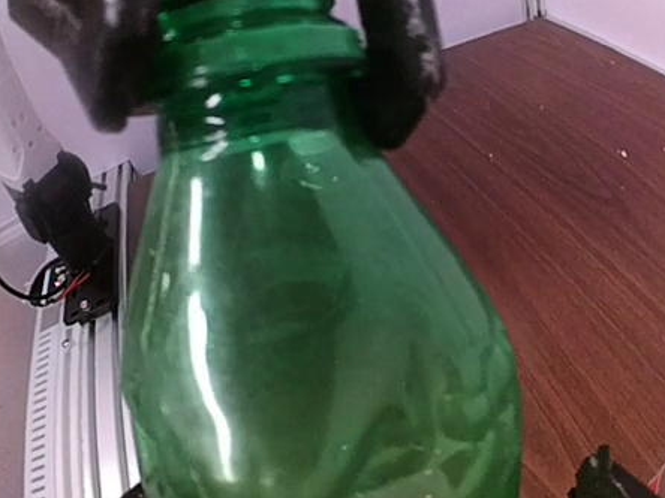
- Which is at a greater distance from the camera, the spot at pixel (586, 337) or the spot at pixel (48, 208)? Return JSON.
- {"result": "spot at pixel (48, 208)"}
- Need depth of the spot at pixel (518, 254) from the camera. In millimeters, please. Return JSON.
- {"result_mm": 409}
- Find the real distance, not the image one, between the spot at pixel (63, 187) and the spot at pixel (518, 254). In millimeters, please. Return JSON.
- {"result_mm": 450}
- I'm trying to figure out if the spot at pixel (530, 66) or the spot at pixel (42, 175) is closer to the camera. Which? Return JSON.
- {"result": "spot at pixel (42, 175)"}
